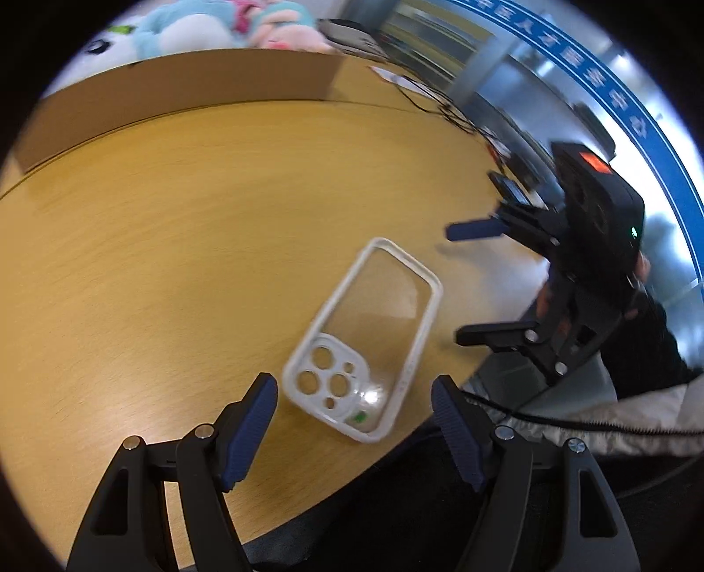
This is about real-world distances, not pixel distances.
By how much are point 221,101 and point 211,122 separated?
47 millimetres

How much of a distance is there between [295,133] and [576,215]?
268 mm

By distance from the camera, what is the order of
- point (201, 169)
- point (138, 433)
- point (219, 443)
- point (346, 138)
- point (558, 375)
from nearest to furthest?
point (219, 443) → point (138, 433) → point (558, 375) → point (201, 169) → point (346, 138)

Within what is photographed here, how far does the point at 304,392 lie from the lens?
143mm

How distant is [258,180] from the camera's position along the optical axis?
0.627ft

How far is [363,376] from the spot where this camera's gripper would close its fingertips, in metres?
0.034

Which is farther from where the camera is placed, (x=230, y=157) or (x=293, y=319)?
(x=230, y=157)

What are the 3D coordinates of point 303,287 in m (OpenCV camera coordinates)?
(-0.032, -0.009, 0.169)

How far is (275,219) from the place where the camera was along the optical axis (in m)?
0.182

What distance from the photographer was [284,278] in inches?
6.58

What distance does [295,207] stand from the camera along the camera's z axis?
19.4 centimetres

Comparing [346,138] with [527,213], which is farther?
[346,138]

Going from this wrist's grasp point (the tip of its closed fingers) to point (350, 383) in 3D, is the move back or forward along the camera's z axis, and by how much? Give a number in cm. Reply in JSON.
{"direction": "forward", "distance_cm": 2.6}

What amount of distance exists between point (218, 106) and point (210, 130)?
2.21 inches

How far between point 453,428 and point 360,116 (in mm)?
369

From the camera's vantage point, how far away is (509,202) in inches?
8.64

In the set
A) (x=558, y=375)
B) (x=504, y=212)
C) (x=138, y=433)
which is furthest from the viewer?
(x=504, y=212)

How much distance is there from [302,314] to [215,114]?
0.781 ft

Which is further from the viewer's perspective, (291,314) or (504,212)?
(504,212)

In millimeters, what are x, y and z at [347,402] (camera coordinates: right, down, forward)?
(-3, 59, 151)

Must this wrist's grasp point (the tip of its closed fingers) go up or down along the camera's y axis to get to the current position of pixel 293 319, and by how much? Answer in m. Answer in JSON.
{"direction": "up", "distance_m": 0.024}

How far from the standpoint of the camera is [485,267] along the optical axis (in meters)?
0.263

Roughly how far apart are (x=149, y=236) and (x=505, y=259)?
352 millimetres

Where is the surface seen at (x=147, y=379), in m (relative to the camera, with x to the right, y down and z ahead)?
(-0.110, 0.041, 0.110)

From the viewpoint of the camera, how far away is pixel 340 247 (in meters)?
0.194

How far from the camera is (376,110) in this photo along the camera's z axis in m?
0.332

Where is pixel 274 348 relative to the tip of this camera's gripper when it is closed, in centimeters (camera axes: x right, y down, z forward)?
(-4.4, -0.9, 1.6)
